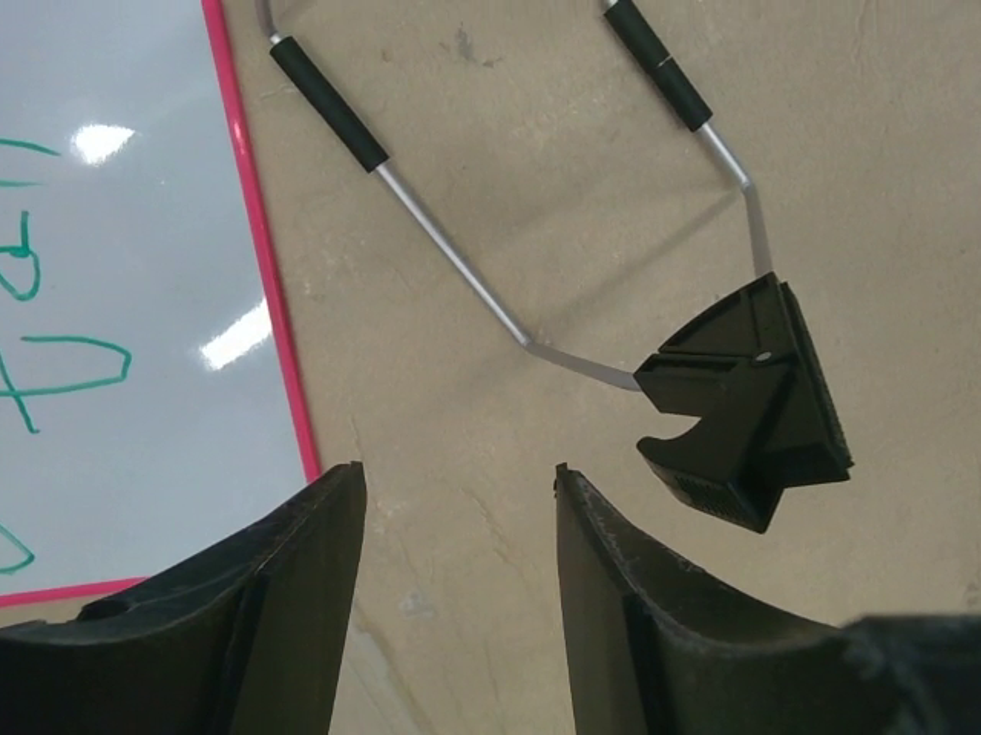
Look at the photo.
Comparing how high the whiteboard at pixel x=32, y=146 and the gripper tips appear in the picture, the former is higher.
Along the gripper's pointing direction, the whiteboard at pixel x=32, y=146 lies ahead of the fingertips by 14 centimeters.
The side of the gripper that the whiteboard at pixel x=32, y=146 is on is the left.
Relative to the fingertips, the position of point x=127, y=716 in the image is lower.
